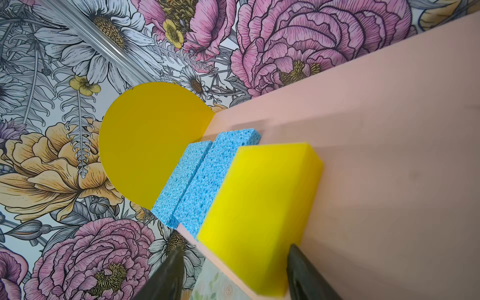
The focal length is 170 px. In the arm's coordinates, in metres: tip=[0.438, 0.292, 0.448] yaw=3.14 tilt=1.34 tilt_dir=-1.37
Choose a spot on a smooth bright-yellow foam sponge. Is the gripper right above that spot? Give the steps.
Smooth bright-yellow foam sponge: pixel (257, 216)
Where the gripper would land: (241, 258)
Gap right in the picture ≈ 0.014 m
Gap up in the picture ≈ 0.020 m
Picture right, in the arm's axes = (cos(yaw), sin(yaw)) = (cos(3.14), sin(3.14)) = (-1.000, 0.002)
Picture up, in the arm's axes = (-sin(yaw), cos(yaw)) = (-0.002, -1.000)
Move = gap right · picture right + gap up · picture up = 0.014 · (-1.000, 0.002) + 0.020 · (-0.002, -1.000) = (-0.014, -0.020) m
Goal = tip + move = (0.438, 0.292) + (-0.014, -0.020) = (0.424, 0.272) m
Distance to move = √((-0.014)² + (-0.020)²) = 0.024 m
Lined up (within 0.02 m)? 0.024 ≥ 0.02, so no
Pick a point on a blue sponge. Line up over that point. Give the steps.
Blue sponge: pixel (175, 186)
Where the gripper would land: (241, 258)
Gap right in the picture ≈ -0.126 m
Gap up in the picture ≈ 0.116 m
Picture right, in the arm's axes = (cos(yaw), sin(yaw)) = (cos(3.14), sin(3.14)) = (-1.000, 0.002)
Picture up, in the arm's axes = (-sin(yaw), cos(yaw)) = (-0.002, -1.000)
Move = gap right · picture right + gap up · picture up = -0.126 · (-1.000, 0.002) + 0.116 · (-0.002, -1.000) = (0.126, -0.116) m
Goal = tip + move = (0.438, 0.292) + (0.126, -0.116) = (0.564, 0.176) m
Distance to move = √(0.126² + (-0.116)²) = 0.171 m
Lined up to begin with (within 0.02 m)? 0.171 ≥ 0.02, so no
